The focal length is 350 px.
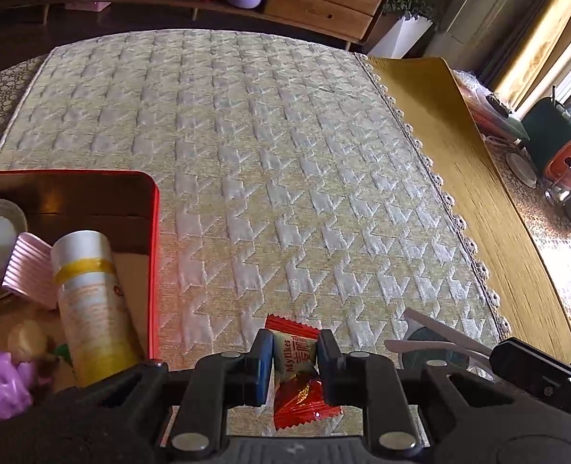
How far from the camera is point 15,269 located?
0.606 feet

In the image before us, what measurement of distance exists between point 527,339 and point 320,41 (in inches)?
64.94

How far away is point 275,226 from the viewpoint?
31.6 centimetres

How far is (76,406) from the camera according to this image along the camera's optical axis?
61 millimetres

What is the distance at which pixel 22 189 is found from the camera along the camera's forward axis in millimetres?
211

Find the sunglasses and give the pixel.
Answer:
(435, 345)

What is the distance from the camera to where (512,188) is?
53.0 centimetres

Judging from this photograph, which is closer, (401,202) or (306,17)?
(401,202)

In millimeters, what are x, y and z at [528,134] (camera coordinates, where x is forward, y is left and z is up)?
(608, -518, 220)

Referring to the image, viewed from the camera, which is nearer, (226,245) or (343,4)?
(226,245)

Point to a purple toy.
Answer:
(1, 383)

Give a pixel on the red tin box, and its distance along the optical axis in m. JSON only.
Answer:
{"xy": [154, 232], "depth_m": 0.207}

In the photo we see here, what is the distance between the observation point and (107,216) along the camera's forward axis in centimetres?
25.9

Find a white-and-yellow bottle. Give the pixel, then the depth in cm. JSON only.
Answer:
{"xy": [91, 302], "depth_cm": 17.8}

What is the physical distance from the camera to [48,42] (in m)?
1.167

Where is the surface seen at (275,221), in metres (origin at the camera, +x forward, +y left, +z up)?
(0.319, 0.009, 0.010)

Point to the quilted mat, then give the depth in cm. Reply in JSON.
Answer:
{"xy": [275, 166], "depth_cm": 36.1}

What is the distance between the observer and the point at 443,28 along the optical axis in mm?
1507

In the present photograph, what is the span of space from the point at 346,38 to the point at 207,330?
166.5 centimetres

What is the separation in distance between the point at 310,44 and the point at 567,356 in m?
0.646

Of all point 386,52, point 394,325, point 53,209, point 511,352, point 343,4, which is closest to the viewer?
point 511,352

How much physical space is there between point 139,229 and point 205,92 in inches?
8.61

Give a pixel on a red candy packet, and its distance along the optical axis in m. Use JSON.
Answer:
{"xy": [298, 378], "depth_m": 0.128}
